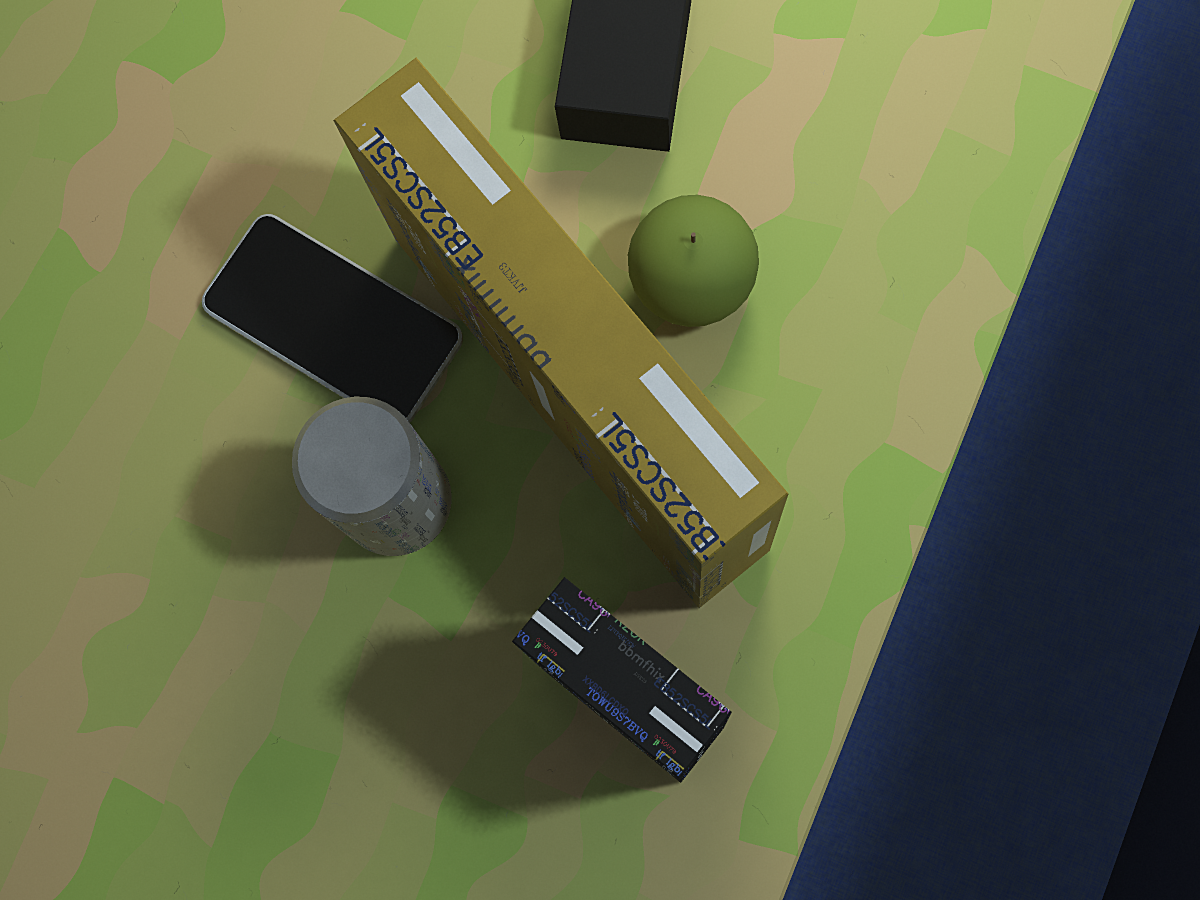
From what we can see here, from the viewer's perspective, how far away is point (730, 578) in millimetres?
896

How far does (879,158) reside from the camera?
968 millimetres

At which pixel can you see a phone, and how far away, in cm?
(331, 317), 95.7 cm

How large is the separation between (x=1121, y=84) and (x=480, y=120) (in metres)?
1.089

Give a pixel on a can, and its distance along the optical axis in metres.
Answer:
(371, 476), 0.818 metres

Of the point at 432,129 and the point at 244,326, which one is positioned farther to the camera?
the point at 244,326

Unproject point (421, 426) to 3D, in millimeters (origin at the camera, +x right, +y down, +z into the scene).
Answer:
(-105, -14, 948)

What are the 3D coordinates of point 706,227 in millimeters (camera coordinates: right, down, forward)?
(59, -123, 893)

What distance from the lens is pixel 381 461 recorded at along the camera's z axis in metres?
0.819

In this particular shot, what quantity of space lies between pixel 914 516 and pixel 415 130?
0.357 m

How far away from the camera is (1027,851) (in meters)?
1.654

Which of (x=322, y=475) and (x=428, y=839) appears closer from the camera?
(x=322, y=475)

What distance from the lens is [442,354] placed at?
948 millimetres

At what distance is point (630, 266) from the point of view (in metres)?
0.915

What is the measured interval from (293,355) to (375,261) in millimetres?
76

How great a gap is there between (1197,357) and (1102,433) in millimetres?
136

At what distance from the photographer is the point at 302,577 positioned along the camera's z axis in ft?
3.060

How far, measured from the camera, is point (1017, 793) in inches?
65.61

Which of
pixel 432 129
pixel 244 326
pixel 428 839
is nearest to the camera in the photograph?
pixel 432 129
